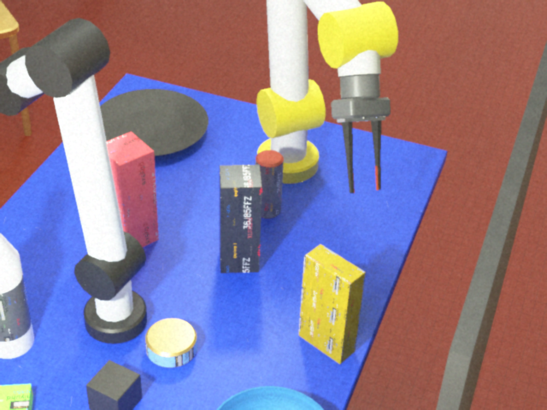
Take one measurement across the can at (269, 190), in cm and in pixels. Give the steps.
True size ≈ 13.9 cm
Endpoints: (269, 149), (269, 218)
Size in pixels = 218 − 149 = 69 px
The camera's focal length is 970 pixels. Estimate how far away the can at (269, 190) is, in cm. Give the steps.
Depth = focal length × true size ÷ size in pixels = 970 × 13.9 ÷ 69 = 195.4 cm
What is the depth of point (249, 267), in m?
1.768
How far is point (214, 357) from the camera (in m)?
1.618
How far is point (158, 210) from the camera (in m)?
1.901
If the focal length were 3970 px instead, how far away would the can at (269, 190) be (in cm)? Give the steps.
Depth = focal length × true size ÷ size in pixels = 3970 × 13.9 ÷ 69 = 799.8 cm
